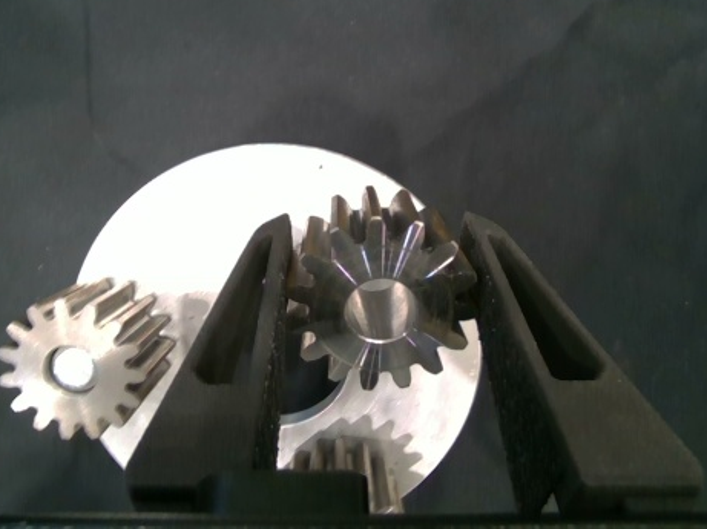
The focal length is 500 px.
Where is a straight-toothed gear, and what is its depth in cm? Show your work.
Pixel: (88, 350)
Edges: (56, 295), (121, 425)
Size in the image = √((121 - 56)² + (425 - 295)²) = 145 px
Actual size ≈ 4.0 cm
Distance from the camera = focal length · actual size / size in the image = 500 · 4.0 / 145 = 13.8 cm
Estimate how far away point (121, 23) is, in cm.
15.4
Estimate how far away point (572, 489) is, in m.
0.065
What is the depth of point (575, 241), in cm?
16.4
